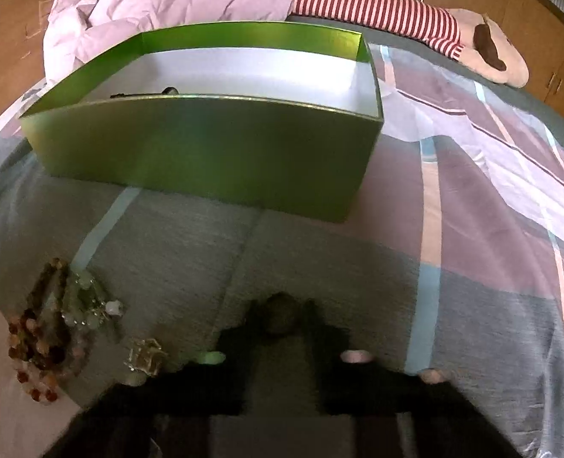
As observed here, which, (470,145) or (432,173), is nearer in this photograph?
(432,173)

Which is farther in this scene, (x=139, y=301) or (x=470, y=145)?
(x=470, y=145)

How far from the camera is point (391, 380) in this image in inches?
2.61

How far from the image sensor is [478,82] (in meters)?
0.426

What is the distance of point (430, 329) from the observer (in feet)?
0.396

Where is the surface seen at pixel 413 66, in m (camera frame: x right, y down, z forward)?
(0.237, -0.300, 0.366)

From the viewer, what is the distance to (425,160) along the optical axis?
201mm

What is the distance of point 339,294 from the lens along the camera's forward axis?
133 mm

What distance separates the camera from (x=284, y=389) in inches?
4.11

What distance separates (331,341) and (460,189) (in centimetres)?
16.9

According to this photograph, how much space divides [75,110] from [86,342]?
136 mm

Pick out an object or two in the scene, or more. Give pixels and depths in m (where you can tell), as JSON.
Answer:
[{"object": "patchwork sheet", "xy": [478, 219], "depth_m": 0.159}, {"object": "box", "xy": [211, 155], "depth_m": 0.130}, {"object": "beads", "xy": [53, 326]}, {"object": "small dark round bead", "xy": [281, 315], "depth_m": 0.120}]

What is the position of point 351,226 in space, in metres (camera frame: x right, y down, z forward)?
(0.043, -0.002, 0.158)

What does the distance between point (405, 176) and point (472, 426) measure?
180 millimetres

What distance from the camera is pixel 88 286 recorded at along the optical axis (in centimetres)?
12.5

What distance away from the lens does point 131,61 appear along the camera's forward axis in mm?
232

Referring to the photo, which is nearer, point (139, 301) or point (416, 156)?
point (139, 301)

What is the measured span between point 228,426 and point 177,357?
0.137 ft
